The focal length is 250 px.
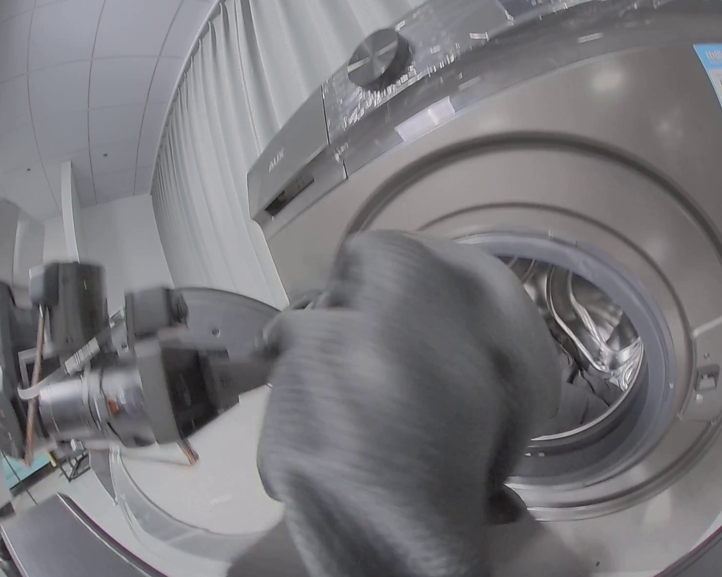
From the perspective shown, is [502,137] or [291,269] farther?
[291,269]

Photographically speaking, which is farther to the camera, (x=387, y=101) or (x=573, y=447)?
(x=573, y=447)

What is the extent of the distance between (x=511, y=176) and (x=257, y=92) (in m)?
1.469

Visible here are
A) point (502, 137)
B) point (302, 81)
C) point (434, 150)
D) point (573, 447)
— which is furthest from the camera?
point (302, 81)

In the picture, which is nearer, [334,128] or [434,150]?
[434,150]

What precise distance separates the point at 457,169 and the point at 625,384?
49.5 cm

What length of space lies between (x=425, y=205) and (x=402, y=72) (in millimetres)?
117

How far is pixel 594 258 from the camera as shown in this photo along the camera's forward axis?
0.132 m

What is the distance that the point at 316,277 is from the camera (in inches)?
13.67

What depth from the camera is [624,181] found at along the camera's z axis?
0.344 feet

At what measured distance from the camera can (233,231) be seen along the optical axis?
1571mm

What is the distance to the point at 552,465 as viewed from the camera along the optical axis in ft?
0.720

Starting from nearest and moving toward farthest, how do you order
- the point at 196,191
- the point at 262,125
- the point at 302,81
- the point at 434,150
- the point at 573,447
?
1. the point at 434,150
2. the point at 573,447
3. the point at 302,81
4. the point at 262,125
5. the point at 196,191

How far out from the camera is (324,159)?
0.257m

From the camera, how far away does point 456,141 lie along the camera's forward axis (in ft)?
0.559

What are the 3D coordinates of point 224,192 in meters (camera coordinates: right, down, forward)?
(-0.897, -0.619, 1.535)

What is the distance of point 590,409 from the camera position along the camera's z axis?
268 millimetres

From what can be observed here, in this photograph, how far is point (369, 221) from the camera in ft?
0.866

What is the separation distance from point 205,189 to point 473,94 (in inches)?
85.03

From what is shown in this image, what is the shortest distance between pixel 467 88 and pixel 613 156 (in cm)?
11.4

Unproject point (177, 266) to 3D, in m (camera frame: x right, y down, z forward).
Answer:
(-2.422, -0.301, 3.026)

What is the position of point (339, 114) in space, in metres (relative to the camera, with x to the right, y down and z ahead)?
(-0.027, -0.173, 0.227)

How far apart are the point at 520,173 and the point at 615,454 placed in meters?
0.289
